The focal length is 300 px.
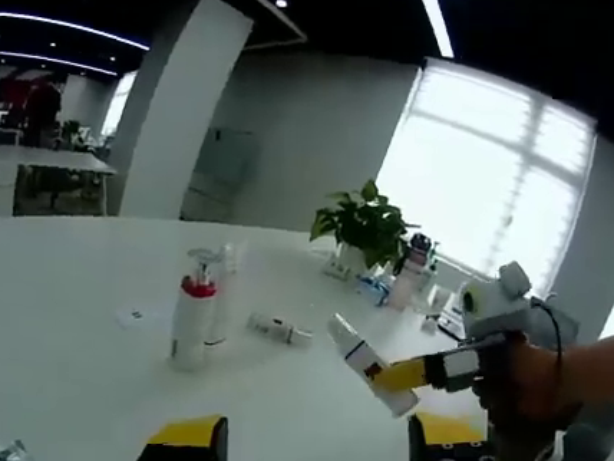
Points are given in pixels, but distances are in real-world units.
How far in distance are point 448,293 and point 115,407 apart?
1283mm

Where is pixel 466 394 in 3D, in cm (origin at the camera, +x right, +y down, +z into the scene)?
(36.4, 35.4, 53.9)

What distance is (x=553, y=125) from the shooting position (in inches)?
72.57

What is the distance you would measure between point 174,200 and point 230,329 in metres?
2.586

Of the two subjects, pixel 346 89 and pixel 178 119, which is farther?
pixel 346 89

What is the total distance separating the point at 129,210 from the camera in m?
2.404

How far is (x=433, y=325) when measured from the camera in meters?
0.889

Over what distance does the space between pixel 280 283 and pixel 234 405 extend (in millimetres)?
502

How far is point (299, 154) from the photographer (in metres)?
2.975

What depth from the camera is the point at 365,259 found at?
1064 millimetres

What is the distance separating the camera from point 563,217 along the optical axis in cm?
178.5

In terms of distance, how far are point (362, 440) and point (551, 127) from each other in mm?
2789

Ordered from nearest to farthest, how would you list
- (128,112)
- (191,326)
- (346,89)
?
(191,326), (128,112), (346,89)

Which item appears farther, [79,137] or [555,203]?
[79,137]

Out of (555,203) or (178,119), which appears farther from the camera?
(178,119)

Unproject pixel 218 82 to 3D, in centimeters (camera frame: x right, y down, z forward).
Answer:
(-84.3, -146.0, 261.2)

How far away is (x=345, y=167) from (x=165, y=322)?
2.469 meters

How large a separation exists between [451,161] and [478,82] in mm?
861

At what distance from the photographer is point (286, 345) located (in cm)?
52.4

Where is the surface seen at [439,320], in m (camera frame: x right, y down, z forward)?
(0.487, 0.318, 0.997)

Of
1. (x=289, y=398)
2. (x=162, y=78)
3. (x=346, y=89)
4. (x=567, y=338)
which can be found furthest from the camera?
(x=346, y=89)

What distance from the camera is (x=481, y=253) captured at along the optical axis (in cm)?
212.6

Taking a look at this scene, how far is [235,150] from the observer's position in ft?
10.799
